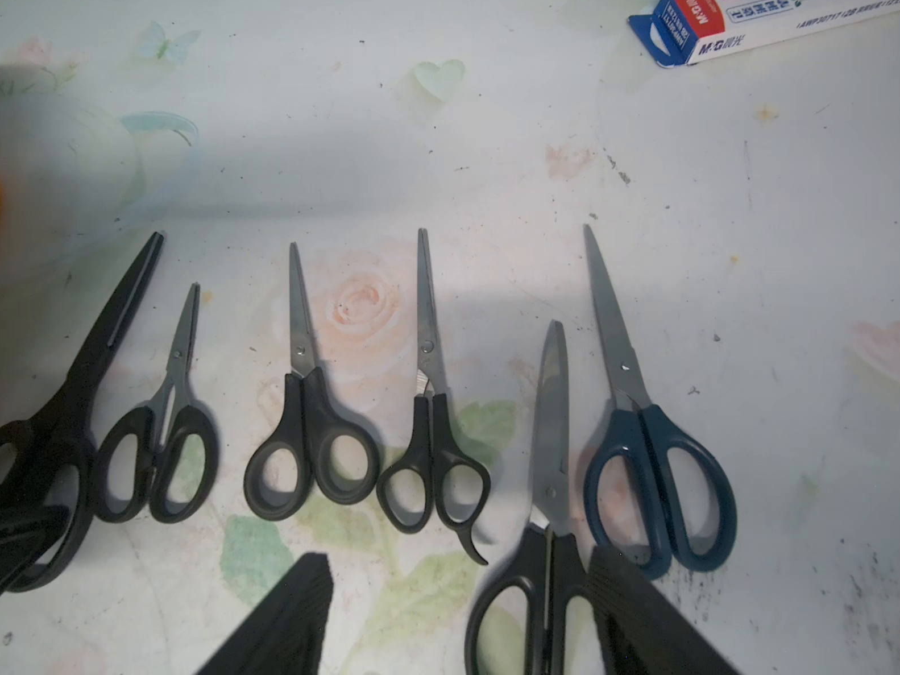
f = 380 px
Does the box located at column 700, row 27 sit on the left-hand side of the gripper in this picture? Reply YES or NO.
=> NO
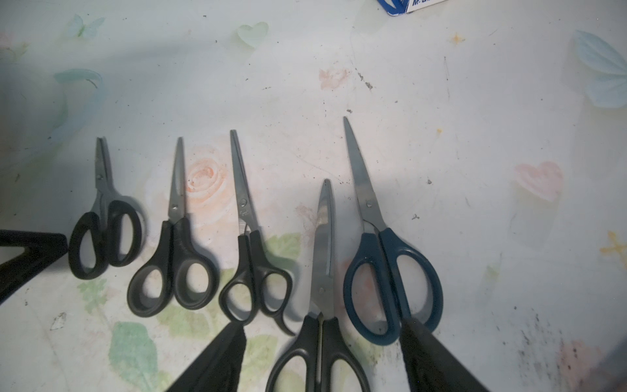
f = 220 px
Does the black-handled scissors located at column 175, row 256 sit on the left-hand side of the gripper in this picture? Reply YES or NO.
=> YES
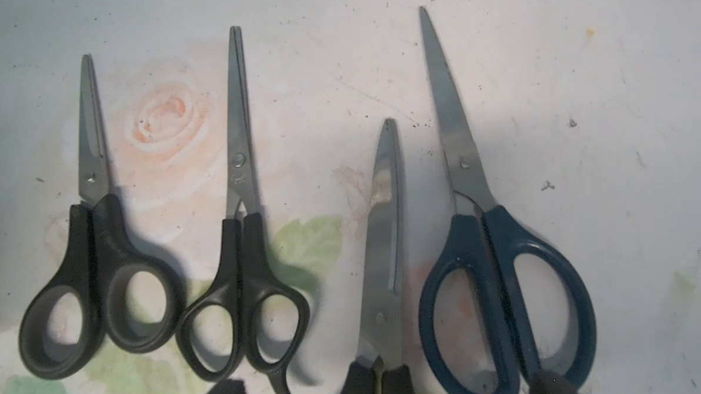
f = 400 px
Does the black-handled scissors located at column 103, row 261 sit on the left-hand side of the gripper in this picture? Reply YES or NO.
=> YES
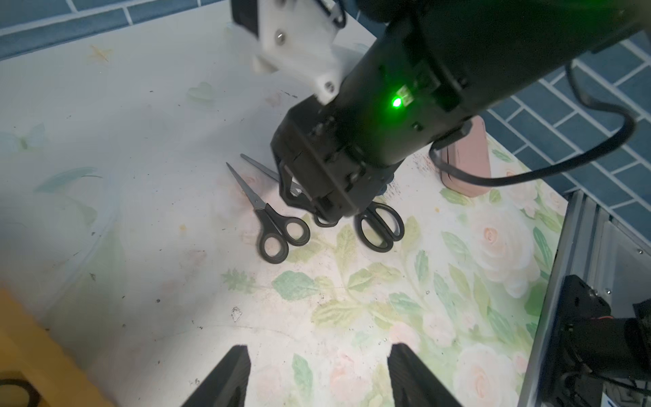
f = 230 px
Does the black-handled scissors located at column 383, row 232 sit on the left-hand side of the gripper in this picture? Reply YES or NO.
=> NO
